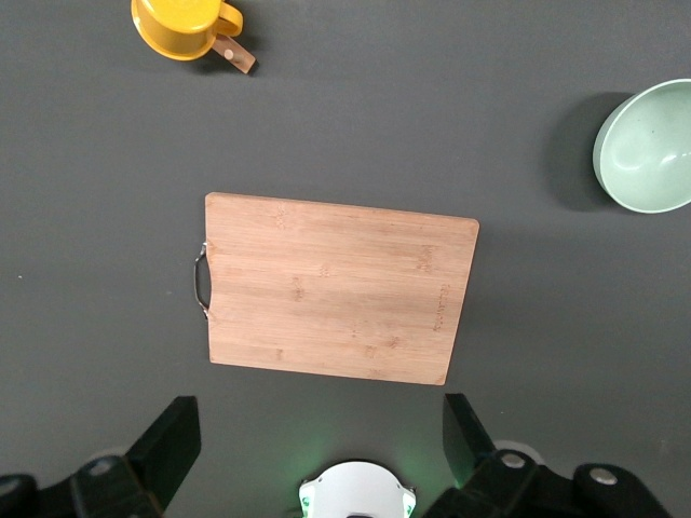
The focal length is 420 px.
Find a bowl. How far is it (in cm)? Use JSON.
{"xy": [641, 153], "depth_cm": 47.5}
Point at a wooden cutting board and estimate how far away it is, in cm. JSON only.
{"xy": [335, 290], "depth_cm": 53.8}
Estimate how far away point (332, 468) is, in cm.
65.2
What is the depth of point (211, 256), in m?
0.53
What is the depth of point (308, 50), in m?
0.45
